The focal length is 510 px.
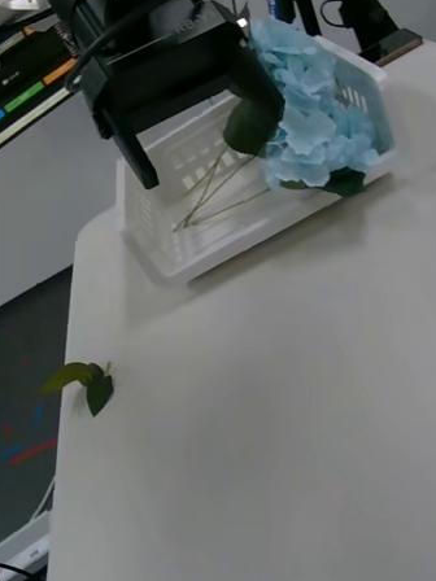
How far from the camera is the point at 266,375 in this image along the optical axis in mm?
506

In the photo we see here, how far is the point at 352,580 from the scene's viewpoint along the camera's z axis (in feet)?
1.092

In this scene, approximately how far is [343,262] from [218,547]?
0.327 metres

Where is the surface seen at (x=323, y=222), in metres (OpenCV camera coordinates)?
(0.132, -0.084, 0.644)

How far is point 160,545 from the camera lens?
0.425m

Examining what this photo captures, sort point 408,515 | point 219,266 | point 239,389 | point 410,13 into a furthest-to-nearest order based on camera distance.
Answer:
point 410,13, point 219,266, point 239,389, point 408,515

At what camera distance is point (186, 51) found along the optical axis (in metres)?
0.351

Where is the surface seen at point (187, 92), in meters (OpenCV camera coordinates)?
(-0.022, -0.141, 0.374)

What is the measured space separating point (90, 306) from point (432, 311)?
508 mm

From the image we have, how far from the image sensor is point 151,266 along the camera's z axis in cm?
65.5

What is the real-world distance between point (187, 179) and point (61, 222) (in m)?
2.037

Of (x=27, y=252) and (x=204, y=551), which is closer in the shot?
(x=204, y=551)

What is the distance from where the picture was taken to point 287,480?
411 mm

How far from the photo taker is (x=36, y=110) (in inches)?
76.71

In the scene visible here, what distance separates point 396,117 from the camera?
0.604 meters

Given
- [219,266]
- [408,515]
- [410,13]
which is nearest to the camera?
[408,515]

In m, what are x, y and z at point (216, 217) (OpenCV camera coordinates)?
(-0.003, -0.109, 0.777)

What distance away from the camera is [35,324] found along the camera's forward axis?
8.519 feet

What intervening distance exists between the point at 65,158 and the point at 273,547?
244.9cm

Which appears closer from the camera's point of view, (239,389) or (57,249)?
(239,389)

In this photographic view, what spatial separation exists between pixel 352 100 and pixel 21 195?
224.8 centimetres

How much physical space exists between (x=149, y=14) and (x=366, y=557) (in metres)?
0.394

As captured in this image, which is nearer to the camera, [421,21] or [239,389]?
[239,389]
